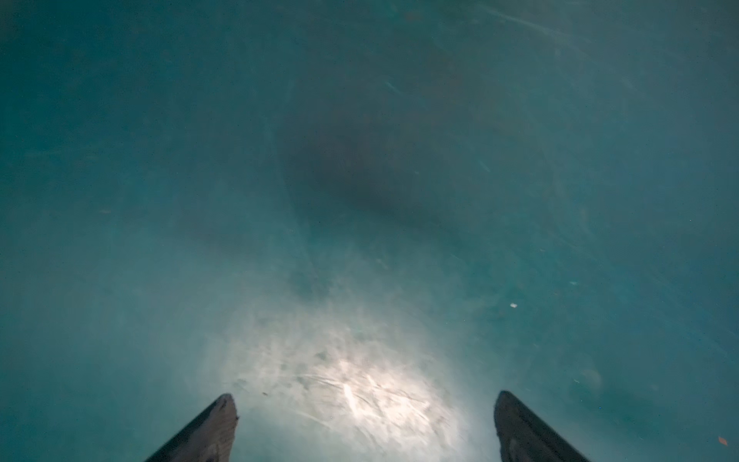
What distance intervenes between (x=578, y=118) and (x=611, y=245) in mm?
82

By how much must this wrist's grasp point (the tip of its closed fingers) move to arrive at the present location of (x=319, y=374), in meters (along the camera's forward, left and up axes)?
(0.071, 0.030, -0.029)

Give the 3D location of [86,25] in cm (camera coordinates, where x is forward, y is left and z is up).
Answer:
(13.0, 13.9, 10.3)

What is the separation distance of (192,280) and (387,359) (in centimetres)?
12.8

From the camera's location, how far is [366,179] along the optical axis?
15.2 cm

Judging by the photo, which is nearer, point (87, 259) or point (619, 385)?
point (87, 259)

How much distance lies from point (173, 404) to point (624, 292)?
306mm

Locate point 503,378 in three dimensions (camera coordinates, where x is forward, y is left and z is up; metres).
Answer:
(0.180, -0.096, -0.088)

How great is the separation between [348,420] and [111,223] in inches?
7.07

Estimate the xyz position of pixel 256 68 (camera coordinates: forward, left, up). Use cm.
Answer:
(13.9, 5.9, 8.8)

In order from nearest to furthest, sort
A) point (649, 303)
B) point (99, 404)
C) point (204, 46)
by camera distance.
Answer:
point (204, 46)
point (99, 404)
point (649, 303)

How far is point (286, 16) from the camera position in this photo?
0.137 meters

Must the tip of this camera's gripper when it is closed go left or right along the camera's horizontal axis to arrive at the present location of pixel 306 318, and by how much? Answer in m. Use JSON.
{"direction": "left", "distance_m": 0.037}

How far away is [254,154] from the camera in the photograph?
0.475 ft

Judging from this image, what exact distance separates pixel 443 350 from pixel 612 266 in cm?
12.8

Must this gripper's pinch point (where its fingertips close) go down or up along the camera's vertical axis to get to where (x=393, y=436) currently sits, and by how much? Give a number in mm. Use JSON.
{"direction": "down", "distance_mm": 74}

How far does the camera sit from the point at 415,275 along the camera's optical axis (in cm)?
16.3

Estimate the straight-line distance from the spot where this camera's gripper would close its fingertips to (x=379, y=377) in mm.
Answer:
83

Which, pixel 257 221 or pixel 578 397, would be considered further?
pixel 578 397

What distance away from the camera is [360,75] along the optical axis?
144mm

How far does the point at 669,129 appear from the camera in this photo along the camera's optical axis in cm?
16.6

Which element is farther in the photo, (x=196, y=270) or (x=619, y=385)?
(x=619, y=385)

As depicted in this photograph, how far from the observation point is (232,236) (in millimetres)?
150

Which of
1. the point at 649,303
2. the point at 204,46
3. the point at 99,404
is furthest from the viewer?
the point at 649,303

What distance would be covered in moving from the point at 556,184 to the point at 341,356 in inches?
6.75

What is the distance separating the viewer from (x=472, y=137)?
0.155 m

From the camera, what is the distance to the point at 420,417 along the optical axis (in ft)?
0.584
